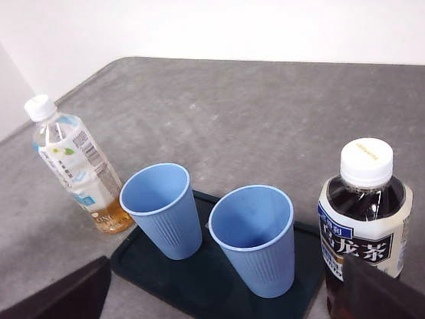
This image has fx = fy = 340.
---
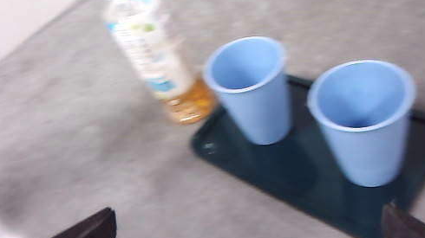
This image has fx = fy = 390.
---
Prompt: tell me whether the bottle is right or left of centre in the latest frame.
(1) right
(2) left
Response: 2

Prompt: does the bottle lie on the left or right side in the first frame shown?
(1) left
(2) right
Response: 1

